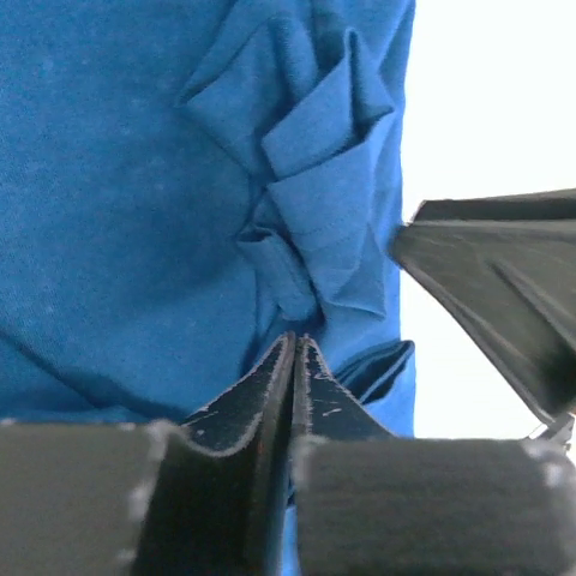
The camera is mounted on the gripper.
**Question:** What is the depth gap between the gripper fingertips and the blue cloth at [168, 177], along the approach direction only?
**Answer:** 50 mm

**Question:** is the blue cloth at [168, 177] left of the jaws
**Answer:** yes

